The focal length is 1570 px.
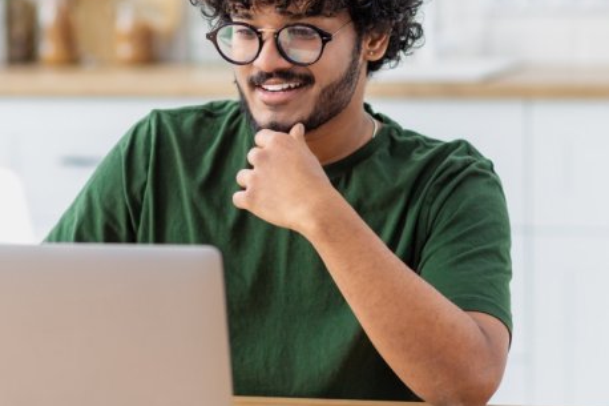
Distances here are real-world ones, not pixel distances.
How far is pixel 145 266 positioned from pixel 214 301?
0.06m

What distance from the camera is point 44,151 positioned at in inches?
137

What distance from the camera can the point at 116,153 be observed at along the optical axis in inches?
79.0

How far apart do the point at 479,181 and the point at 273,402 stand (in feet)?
1.36

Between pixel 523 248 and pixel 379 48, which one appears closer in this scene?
pixel 379 48

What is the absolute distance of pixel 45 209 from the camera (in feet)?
11.4

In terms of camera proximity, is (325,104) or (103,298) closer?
(103,298)

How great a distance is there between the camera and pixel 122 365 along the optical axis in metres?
1.28

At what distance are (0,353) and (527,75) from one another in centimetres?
236

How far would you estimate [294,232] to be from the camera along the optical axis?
188 centimetres

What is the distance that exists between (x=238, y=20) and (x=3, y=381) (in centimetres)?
62

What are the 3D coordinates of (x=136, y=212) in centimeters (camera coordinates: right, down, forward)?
(-21, 1, 199)

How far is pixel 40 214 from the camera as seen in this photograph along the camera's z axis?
3.49m

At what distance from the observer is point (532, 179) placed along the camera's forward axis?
3.26 meters

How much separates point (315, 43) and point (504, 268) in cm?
33

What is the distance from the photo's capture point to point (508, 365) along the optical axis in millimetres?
3318

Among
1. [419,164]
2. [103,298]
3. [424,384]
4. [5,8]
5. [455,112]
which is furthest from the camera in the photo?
[5,8]

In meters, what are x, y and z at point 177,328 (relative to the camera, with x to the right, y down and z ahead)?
(-0.10, 0.10, 1.27)

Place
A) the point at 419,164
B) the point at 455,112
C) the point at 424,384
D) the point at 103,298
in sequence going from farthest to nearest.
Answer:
the point at 455,112 → the point at 419,164 → the point at 424,384 → the point at 103,298

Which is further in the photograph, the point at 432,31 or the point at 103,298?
the point at 432,31

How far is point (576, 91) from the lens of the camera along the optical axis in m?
3.20

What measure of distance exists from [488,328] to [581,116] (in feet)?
5.28

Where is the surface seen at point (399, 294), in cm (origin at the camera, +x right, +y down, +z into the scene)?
(10, 9, 161)
